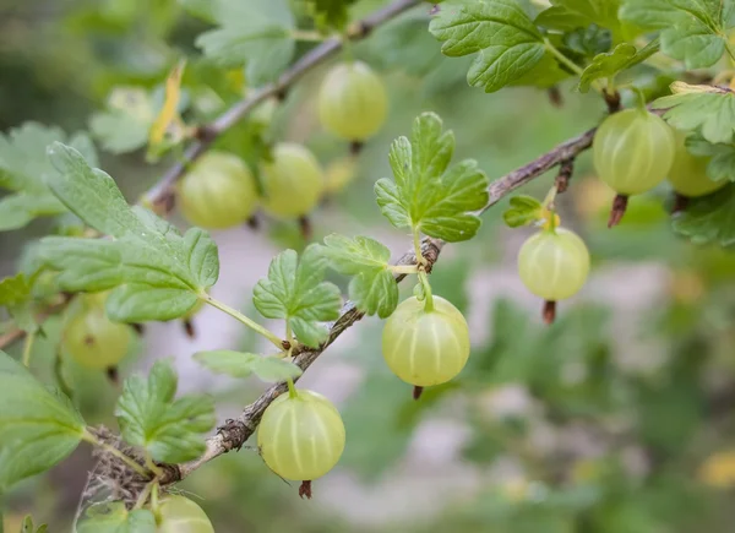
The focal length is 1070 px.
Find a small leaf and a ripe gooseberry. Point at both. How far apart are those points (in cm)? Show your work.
Small leaf: pixel (433, 185), depth ≈ 19.5 cm
Ripe gooseberry: pixel (632, 154), depth ≈ 21.2 cm
Difference in the image plane ≈ 4.1 cm
Depth difference = 21.2 - 19.5 = 1.7 cm
Total distance = sqrt(difference in the image plane^2 + depth difference^2) = sqrt(4.1^2 + 1.7^2) = 4.4 cm
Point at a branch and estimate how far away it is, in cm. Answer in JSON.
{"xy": [353, 316], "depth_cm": 19.7}
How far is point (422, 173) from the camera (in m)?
0.20
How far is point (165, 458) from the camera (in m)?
0.18
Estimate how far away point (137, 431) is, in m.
0.19
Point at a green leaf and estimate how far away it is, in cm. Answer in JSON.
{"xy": [132, 253], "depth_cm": 19.4}
